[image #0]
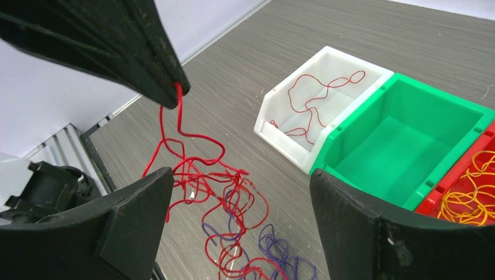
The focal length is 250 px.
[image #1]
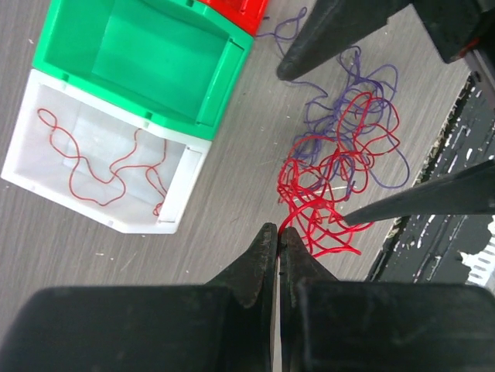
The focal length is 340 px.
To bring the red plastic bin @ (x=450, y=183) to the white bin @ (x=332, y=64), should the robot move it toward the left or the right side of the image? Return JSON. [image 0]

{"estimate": "left"}

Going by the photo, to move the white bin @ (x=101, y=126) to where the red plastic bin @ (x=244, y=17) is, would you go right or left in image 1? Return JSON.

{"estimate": "right"}

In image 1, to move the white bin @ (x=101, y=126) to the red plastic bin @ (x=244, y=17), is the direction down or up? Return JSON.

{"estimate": "up"}

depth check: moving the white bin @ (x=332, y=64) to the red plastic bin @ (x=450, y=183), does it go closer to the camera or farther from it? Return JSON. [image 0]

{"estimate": "closer"}

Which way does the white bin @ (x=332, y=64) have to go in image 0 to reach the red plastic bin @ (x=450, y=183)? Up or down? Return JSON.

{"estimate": "down"}

